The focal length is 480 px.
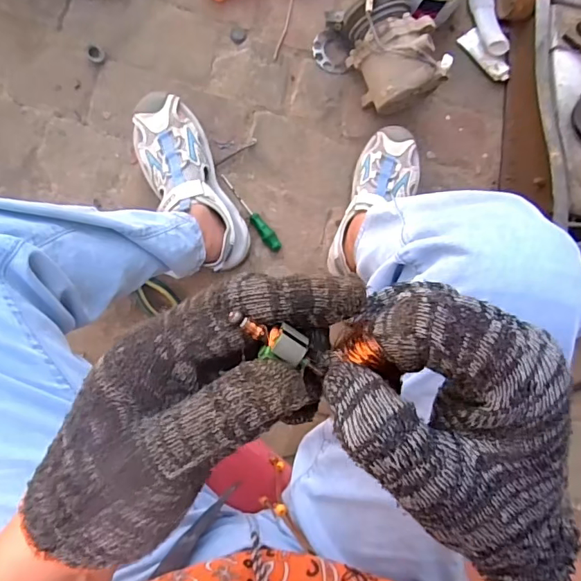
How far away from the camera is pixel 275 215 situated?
0.809 meters

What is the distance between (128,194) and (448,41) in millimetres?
620

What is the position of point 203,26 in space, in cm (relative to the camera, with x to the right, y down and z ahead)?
(-14.2, -43.3, 80.7)

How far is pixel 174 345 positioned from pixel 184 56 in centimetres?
75.3

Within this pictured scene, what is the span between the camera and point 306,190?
0.820 m

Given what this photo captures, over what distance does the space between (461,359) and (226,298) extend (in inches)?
3.34

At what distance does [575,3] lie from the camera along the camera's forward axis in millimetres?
874

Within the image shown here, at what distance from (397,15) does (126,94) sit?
0.439 m

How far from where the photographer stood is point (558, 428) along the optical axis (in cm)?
16.1

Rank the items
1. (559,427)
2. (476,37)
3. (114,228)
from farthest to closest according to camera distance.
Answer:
(476,37) > (114,228) > (559,427)

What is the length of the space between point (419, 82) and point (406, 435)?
69.8cm

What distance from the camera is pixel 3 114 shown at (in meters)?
0.757

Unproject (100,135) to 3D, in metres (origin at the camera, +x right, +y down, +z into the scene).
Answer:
(-0.301, -0.246, 0.780)

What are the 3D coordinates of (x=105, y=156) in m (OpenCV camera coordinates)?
(-0.294, -0.213, 0.782)

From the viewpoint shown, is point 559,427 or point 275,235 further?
point 275,235

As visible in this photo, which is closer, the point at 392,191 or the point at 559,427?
the point at 559,427

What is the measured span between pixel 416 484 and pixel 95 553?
11.4cm

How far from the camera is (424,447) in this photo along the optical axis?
0.521 ft

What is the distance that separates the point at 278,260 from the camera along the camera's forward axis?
0.807 meters

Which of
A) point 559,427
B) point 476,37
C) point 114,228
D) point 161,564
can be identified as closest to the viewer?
point 559,427

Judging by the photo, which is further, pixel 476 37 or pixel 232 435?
pixel 476 37

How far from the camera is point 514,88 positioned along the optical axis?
846 millimetres

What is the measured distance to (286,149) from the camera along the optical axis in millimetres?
813
